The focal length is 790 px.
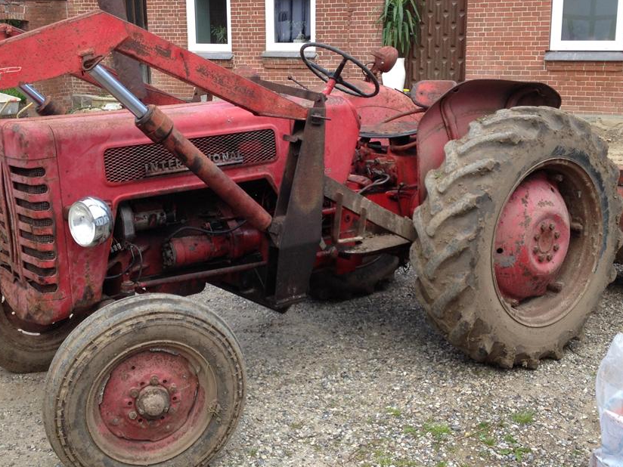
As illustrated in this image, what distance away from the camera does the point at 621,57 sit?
1055 centimetres

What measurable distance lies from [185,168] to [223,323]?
2.21 feet

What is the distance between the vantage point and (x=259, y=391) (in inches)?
138

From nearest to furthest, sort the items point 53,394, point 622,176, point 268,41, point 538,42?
point 53,394 → point 622,176 → point 538,42 → point 268,41

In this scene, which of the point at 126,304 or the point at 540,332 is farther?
the point at 540,332

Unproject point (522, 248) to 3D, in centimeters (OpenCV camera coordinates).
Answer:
(95, 6, 358)

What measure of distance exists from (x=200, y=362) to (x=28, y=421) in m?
1.00

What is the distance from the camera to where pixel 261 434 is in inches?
123

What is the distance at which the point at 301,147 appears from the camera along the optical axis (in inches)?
123

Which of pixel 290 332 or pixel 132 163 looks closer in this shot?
pixel 132 163

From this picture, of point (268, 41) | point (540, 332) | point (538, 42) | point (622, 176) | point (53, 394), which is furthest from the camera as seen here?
point (268, 41)

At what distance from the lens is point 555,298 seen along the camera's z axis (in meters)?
3.83

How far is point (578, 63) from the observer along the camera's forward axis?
10.8 metres

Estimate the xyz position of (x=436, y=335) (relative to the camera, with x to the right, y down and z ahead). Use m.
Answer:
(0.64, 0.52, 4.08)

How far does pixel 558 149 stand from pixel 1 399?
2.72 meters

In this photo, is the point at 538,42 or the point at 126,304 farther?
the point at 538,42

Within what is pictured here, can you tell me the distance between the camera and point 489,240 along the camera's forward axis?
3.32 m

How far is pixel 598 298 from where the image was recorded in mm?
3873

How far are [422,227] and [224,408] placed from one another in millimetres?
1114

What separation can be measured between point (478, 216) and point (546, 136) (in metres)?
0.54

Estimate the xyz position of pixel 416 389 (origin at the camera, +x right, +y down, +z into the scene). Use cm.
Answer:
(46, 68, 347)

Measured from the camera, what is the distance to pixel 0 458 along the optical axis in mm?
3012

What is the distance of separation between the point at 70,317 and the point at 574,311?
2.35m
